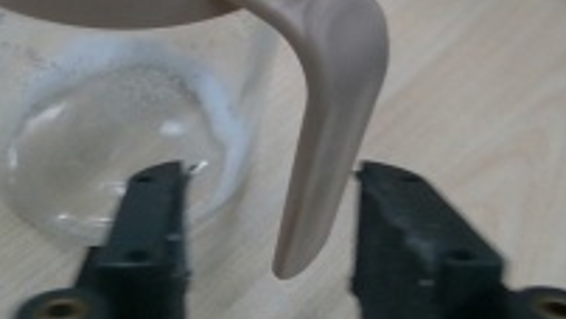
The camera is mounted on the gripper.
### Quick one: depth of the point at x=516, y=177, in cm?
It's roughly 20.6 cm from the lens.

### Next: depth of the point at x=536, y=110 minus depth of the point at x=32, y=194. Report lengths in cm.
Around 7.5 cm deeper.

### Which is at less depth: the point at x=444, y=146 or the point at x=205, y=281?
The point at x=205, y=281 is closer.

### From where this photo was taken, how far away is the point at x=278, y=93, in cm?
Roughly 21.0 cm.

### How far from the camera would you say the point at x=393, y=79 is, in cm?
That's 22.7 cm.

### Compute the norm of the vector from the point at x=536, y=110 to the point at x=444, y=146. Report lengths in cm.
Somewhere around 4.6 cm.

